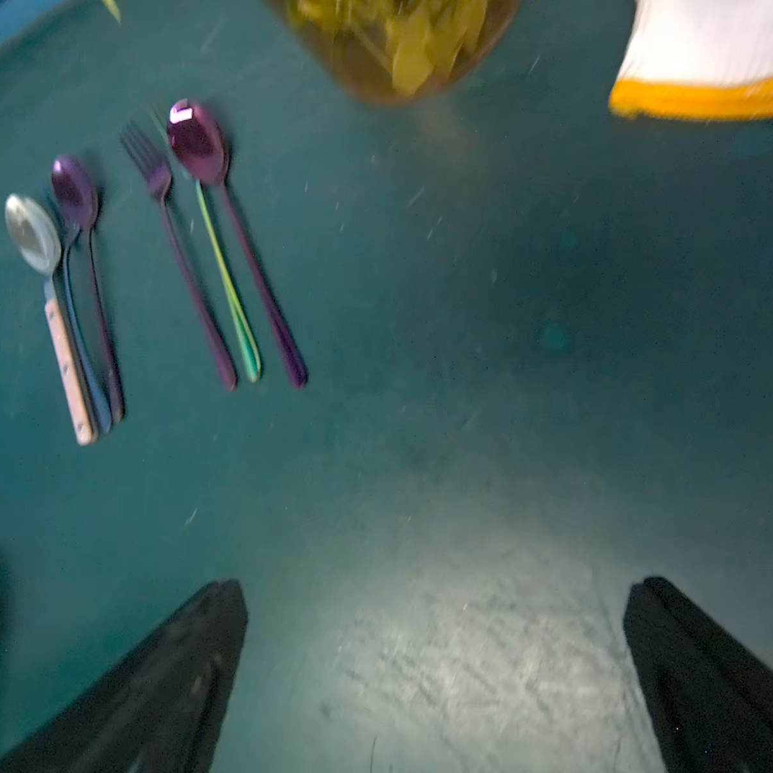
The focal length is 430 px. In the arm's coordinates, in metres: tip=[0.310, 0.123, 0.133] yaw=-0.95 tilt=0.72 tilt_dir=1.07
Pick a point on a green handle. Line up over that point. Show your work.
Green handle: pixel (235, 305)
Spot straight below the gripper: (528, 534)
Error right in the image ≈ -0.189 m
Error up in the image ≈ 0.126 m
Image right, in the arm's axes = (cos(yaw), sin(yaw)) = (cos(-0.95), sin(-0.95)) = (0.582, -0.813)
Image up, in the arm's axes = (-sin(yaw), cos(yaw)) = (0.813, 0.582)
Move = error right * image right + error up * image up = -0.189 * (0.582, -0.813) + 0.126 * (0.813, 0.582) = (-0.008, 0.227) m
New position = tip + move = (0.310, 0.123) + (-0.008, 0.227) = (0.302, 0.350) m
Length of the move = sqrt((-0.008)^2 + 0.227^2) = 0.227 m
Lined up before moving (within 0.02 m)? 0.227 >= 0.02, so no
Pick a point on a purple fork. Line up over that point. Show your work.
Purple fork: pixel (152, 170)
Spot straight below the gripper: (528, 534)
Error right in the image ≈ -0.281 m
Error up in the image ≈ 0.239 m
Image right, in the arm's axes = (cos(yaw), sin(yaw)) = (cos(-0.95), sin(-0.95)) = (0.582, -0.813)
Image up, in the arm's axes = (-sin(yaw), cos(yaw)) = (0.813, 0.582)
Move = error right * image right + error up * image up = -0.281 * (0.582, -0.813) + 0.239 * (0.813, 0.582) = (0.031, 0.368) m
New position = tip + move = (0.310, 0.123) + (0.031, 0.368) = (0.341, 0.491) m
Length of the move = sqrt(0.031^2 + 0.368^2) = 0.369 m
Lined up before moving (within 0.02 m)? 0.369 >= 0.02, so no
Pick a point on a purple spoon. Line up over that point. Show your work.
Purple spoon: pixel (196, 143)
Spot straight below the gripper: (528, 534)
Error right in the image ≈ -0.218 m
Error up in the image ≈ 0.235 m
Image right, in the arm's axes = (cos(yaw), sin(yaw)) = (cos(-0.95), sin(-0.95)) = (0.582, -0.813)
Image up, in the arm's axes = (-sin(yaw), cos(yaw)) = (0.813, 0.582)
Move = error right * image right + error up * image up = -0.218 * (0.582, -0.813) + 0.235 * (0.813, 0.582) = (0.064, 0.314) m
New position = tip + move = (0.310, 0.123) + (0.064, 0.314) = (0.374, 0.437) m
Length of the move = sqrt(0.064^2 + 0.314^2) = 0.320 m
Lined up before moving (within 0.02 m)? 0.320 >= 0.02, so no
